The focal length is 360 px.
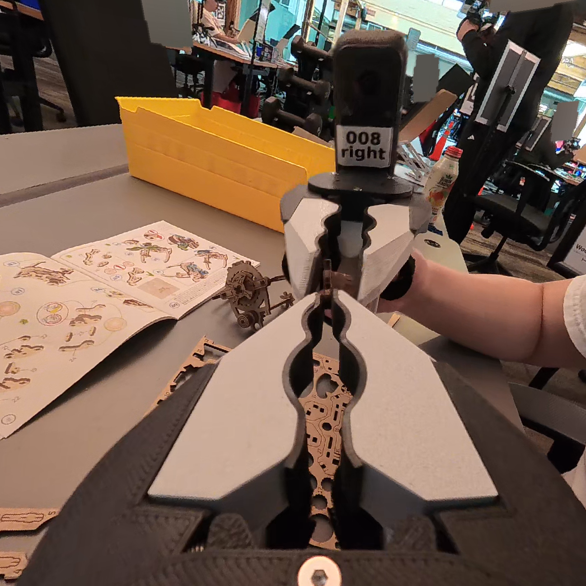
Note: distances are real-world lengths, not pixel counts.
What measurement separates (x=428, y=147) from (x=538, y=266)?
1826 mm

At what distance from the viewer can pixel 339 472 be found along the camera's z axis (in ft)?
0.757

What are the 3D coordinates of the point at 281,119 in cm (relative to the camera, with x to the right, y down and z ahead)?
(-1.8, -50.9, 115.9)

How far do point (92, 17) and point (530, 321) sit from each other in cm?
112.9

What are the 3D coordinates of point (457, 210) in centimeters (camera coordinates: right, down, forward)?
(97.5, -46.9, 207.4)

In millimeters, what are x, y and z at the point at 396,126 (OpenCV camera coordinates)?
(74, -111, 252)

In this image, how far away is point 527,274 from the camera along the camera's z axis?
2851 millimetres

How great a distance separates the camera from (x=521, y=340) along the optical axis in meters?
0.364

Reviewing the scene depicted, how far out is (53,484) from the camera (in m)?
0.200

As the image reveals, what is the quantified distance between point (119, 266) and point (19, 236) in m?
0.100

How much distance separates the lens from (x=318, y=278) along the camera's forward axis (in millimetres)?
166

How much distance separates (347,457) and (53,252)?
1.308 feet

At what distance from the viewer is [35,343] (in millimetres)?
268

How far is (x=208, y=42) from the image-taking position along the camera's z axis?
4.031 meters

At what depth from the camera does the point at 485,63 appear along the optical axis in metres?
1.750

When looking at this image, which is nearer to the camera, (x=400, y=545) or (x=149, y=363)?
(x=400, y=545)

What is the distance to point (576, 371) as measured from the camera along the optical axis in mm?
1820

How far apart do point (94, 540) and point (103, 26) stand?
121.2 centimetres

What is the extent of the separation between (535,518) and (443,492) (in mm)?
15
